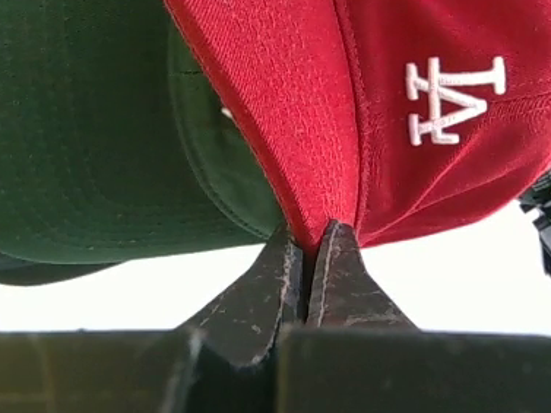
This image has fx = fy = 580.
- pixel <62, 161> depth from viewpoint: 18.5cm
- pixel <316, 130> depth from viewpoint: 13.6cm
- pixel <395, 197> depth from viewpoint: 15.8cm
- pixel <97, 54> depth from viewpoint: 17.7cm
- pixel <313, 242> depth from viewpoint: 12.5cm
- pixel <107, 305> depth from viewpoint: 41.7cm
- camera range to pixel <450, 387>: 3.2cm
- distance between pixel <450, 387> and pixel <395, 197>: 12.8cm
